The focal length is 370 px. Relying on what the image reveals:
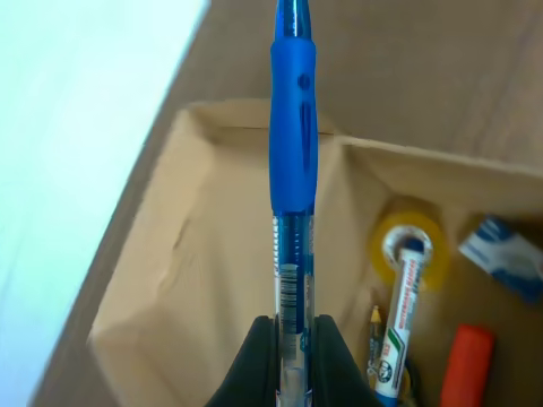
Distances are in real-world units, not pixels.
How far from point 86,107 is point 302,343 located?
0.46 metres

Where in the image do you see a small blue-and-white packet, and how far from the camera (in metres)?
(511, 259), 0.214 metres

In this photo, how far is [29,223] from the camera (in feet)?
1.46

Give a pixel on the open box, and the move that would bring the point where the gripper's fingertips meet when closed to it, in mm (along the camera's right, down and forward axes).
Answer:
[197, 260], offset (-61, 8, 183)

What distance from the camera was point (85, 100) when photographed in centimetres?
44.8

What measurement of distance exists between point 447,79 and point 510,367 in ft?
0.70

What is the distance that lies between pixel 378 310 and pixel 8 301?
43.0 cm

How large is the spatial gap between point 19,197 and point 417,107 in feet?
1.41

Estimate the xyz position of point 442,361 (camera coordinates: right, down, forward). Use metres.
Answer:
(0.114, 0.105, 0.235)

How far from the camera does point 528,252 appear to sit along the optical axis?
0.683 ft

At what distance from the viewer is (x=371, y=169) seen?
23.5 centimetres

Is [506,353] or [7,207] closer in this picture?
[506,353]

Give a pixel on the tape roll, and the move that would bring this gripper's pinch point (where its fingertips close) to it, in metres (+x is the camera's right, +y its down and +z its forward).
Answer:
(382, 234), offset (0.075, -0.011, 0.168)

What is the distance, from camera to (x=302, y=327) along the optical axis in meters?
0.08

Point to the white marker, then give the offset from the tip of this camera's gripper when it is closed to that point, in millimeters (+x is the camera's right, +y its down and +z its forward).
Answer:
(399,315), offset (75, 37, 132)

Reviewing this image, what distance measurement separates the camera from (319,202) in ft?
0.68

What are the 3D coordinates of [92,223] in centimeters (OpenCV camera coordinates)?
(-23.2, 2.6, 49.4)

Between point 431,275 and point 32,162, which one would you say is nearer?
point 431,275

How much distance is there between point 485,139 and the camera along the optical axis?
0.836 ft

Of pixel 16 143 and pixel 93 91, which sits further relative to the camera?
pixel 93 91

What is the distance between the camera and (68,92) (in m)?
0.43

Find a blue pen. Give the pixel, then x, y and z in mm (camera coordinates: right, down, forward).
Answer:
[294,135], at (5, -15, 81)
